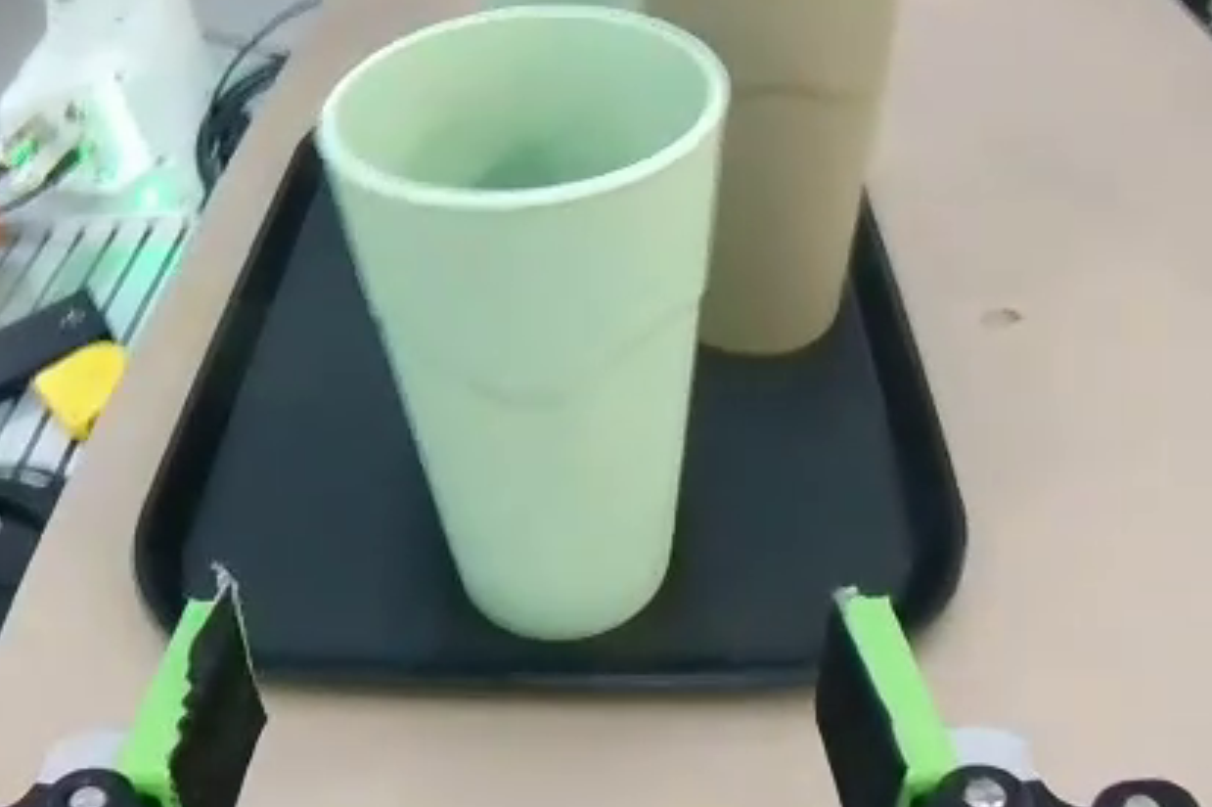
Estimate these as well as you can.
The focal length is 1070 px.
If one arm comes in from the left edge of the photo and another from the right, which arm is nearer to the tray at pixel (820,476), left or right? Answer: Right.
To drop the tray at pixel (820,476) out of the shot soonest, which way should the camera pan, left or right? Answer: Left.
